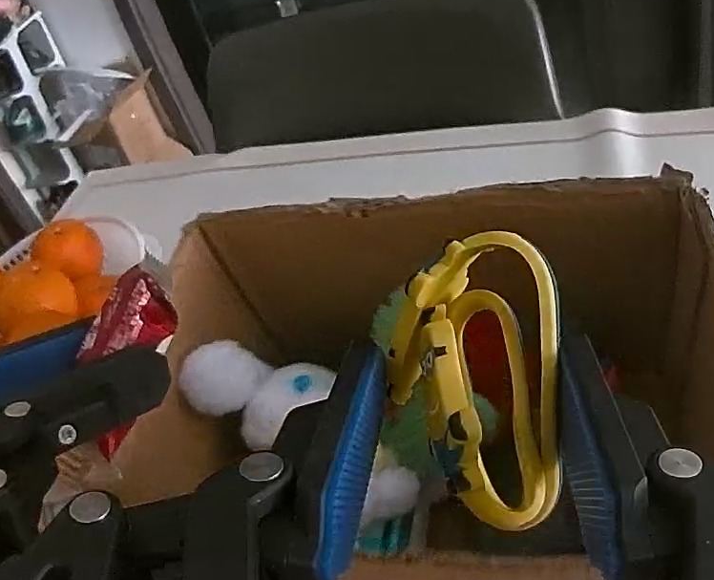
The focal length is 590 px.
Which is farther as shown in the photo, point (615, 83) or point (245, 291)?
point (615, 83)

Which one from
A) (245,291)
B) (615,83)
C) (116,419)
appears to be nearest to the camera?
(116,419)

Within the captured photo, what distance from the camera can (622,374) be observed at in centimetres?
29.0

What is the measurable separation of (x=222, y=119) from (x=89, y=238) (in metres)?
0.221

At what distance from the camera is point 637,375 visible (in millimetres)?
288

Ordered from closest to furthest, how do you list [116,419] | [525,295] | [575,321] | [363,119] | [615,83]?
[116,419] → [525,295] → [575,321] → [363,119] → [615,83]

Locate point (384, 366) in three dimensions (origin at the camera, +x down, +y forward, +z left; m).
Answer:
(0.015, 0.116, -0.005)

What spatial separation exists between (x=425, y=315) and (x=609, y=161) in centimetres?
38.6

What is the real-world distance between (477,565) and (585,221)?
0.144 metres

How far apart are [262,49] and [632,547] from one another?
0.586 meters

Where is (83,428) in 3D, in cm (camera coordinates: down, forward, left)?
(3.4, 12.8, 6.6)

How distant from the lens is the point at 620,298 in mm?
252

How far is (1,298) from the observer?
36.9cm

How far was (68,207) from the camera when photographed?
68.7cm

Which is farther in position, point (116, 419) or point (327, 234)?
point (327, 234)

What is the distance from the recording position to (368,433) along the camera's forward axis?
0.101 metres

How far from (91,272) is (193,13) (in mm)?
1313

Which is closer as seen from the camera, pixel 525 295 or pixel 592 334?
pixel 525 295

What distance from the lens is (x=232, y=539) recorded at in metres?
0.070

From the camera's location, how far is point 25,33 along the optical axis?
144.0 centimetres

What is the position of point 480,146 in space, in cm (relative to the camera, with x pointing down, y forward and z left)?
(-12.6, 49.9, -10.8)

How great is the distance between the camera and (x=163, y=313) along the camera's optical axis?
0.163m
